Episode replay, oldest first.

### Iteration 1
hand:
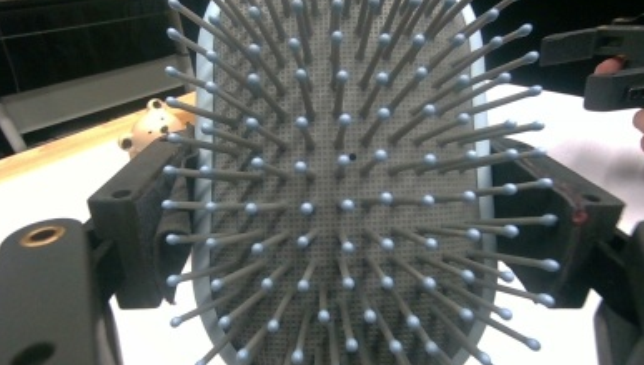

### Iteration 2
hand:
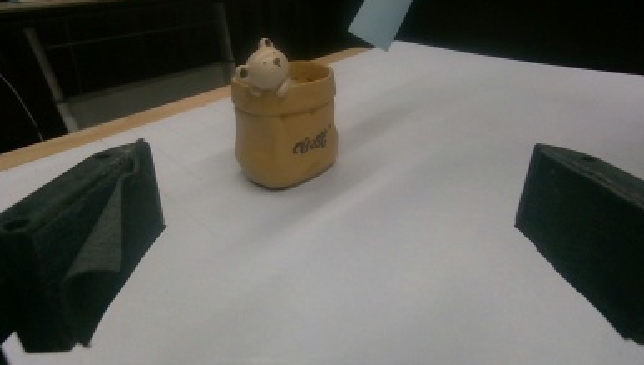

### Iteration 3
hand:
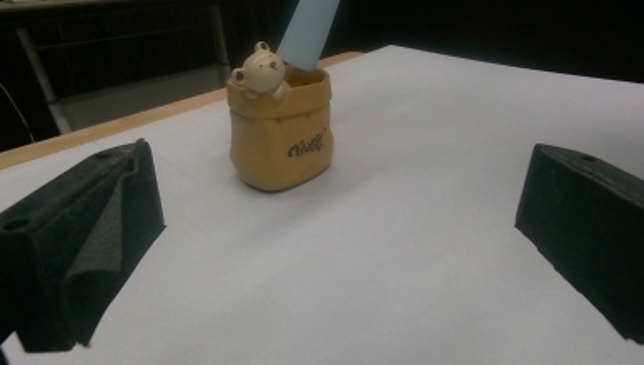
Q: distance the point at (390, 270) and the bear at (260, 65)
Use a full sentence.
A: distance from the point at (390, 270) to the bear at (260, 65) is roughly 21.5 centimeters
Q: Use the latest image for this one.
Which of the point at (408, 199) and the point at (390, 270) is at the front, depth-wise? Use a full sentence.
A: Comparing the point at (408, 199) and the point at (390, 270), the smaller distance from the camera belongs to the point at (390, 270).
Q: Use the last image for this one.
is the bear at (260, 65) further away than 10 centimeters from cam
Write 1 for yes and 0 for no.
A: 1
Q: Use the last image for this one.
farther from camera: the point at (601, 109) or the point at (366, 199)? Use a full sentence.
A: Of the point at (601, 109) and the point at (366, 199), the more distant from the viewpoint is the point at (601, 109).
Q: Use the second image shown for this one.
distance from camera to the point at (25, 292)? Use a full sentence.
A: The camera depth at the point at (25, 292) is 6.3 centimeters.
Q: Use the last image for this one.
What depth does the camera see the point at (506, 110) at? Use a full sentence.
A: By my estimate, the point at (506, 110) is 57.6 centimeters from the camera.
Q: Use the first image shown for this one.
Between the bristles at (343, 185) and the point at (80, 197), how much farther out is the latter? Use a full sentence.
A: The depth gap between the bristles at (343, 185) and the farther point at (80, 197) is 27.1 centimeters.
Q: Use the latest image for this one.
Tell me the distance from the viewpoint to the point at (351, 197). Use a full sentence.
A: The range from the camera to the point at (351, 197) is 39.4 centimeters.
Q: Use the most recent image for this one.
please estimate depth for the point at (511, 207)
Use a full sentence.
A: The camera is separated from the point at (511, 207) by 37.2 centimeters.
